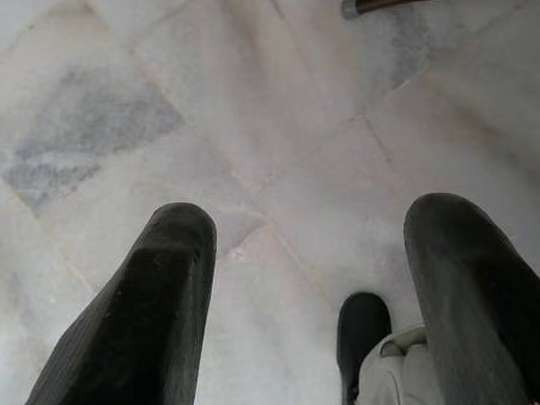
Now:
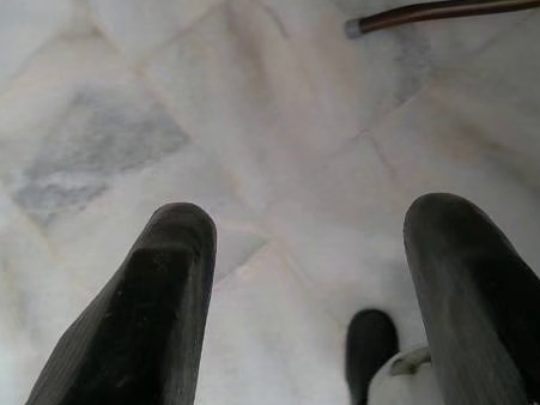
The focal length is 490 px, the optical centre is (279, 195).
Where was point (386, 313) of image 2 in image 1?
[379, 296]
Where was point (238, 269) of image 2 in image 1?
[232, 250]
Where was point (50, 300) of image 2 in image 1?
[42, 280]
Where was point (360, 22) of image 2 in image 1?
[358, 1]
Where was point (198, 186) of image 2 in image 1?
[191, 167]
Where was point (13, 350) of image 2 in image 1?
[5, 330]
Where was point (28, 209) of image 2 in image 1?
[19, 189]
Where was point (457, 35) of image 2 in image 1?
[456, 16]
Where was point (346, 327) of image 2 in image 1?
[339, 310]
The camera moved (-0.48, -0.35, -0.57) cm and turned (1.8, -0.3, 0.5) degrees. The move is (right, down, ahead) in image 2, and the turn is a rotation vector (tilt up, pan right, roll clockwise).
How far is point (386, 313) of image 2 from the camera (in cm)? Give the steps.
Same point in image 1: (379, 296)
Lens distortion: small
Without the rotation = (379, 296) rotated by (-1.8, 0.3, -0.5) degrees = (383, 311)
Parallax in x = 383 - 386 = -3 px, too small to triangulate
Depth: about 63.6 cm
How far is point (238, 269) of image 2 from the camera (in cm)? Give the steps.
Same point in image 1: (232, 250)
Lens distortion: small
Without the rotation = (232, 250) rotated by (-1.8, 0.3, -0.5) degrees = (235, 266)
Parallax in x = 235 - 238 = -3 px, too small to triangulate
Depth: about 65.2 cm
